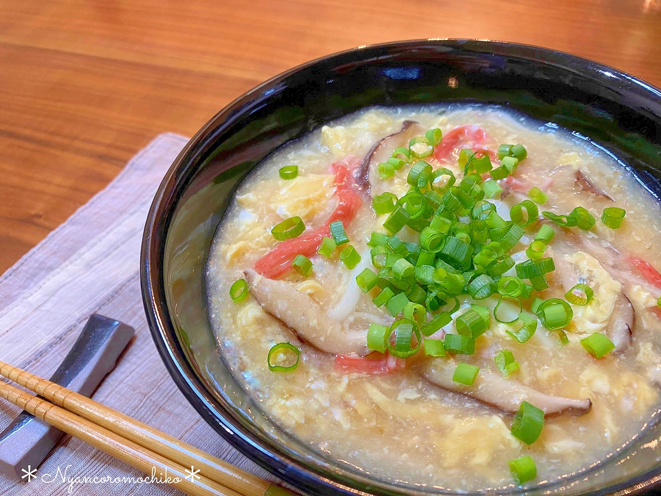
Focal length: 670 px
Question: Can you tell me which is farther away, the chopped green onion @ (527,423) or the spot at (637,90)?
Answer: The spot at (637,90)

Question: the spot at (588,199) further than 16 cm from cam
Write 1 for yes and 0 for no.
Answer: 1

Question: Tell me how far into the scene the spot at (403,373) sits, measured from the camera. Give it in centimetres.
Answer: 21.4 cm

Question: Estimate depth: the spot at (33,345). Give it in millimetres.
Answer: 251 mm

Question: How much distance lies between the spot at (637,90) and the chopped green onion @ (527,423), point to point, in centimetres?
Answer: 14.1 cm

